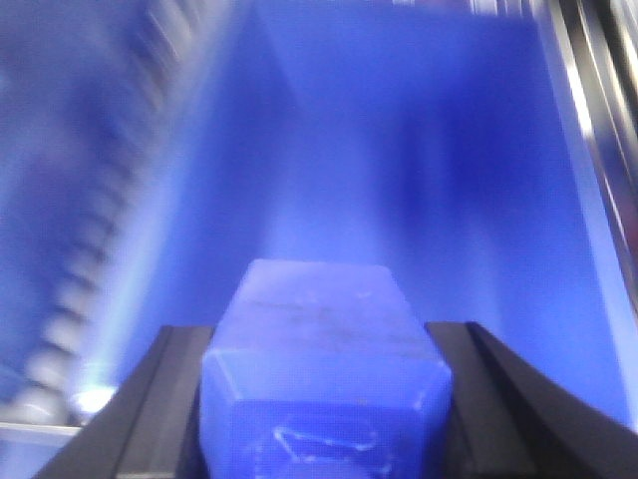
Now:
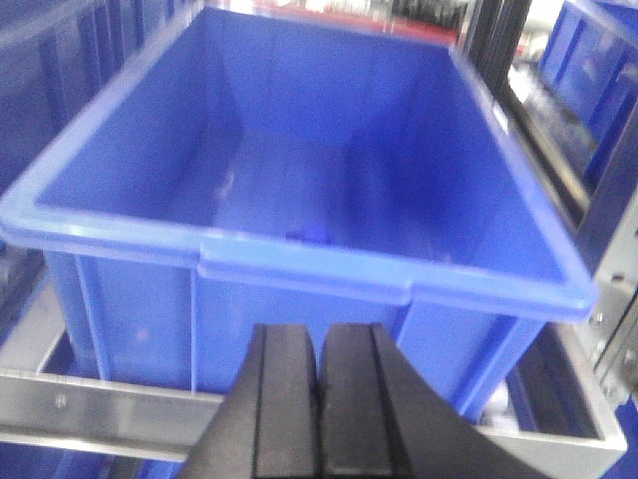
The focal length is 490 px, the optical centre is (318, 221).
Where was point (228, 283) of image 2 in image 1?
hidden
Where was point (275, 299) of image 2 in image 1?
hidden
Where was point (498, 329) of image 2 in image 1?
hidden
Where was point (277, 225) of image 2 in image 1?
[330, 236]
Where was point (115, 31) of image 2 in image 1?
out of view
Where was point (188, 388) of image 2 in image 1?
hidden
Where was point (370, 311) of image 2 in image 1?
hidden
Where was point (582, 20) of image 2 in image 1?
out of view
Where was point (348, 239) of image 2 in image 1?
[405, 249]
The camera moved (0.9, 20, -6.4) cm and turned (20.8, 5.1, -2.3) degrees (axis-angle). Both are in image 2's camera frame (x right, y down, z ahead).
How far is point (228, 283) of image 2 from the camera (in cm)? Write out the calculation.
Same point in image 1: hidden, so can't triangulate
Depth ~ 30.2 cm
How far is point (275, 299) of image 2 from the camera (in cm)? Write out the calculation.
Same point in image 1: hidden, so can't triangulate
Depth ~ 30.9 cm
